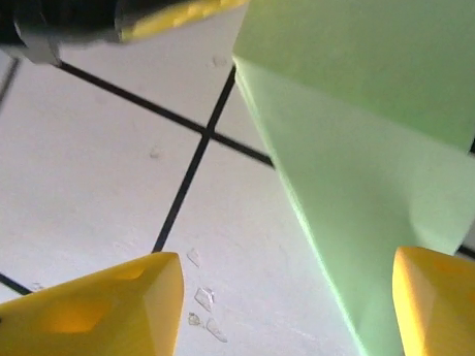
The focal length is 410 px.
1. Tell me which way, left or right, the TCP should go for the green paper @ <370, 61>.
right
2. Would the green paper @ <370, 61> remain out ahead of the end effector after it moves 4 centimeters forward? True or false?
true
